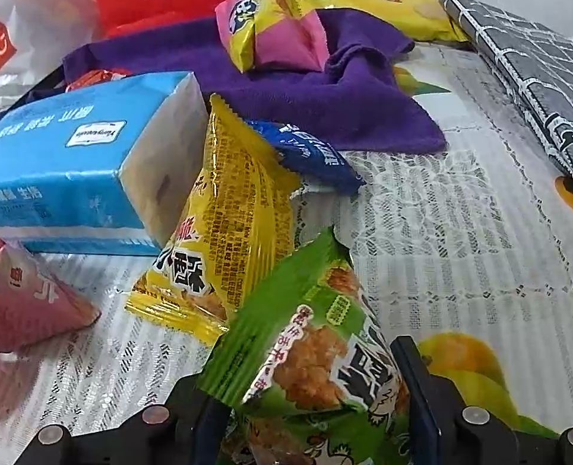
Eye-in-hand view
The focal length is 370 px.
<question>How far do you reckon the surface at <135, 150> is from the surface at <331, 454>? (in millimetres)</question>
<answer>approximately 122 mm</answer>
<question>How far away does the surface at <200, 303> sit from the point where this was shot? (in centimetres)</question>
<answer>approximately 12.3 cm</answer>
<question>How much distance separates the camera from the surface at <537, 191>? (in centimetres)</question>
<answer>approximately 16.4 cm</answer>
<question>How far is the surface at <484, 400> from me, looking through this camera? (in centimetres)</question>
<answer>approximately 10.2 cm</answer>
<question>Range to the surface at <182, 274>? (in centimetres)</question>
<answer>approximately 12.2 cm</answer>
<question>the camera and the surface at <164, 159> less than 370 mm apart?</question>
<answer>yep</answer>
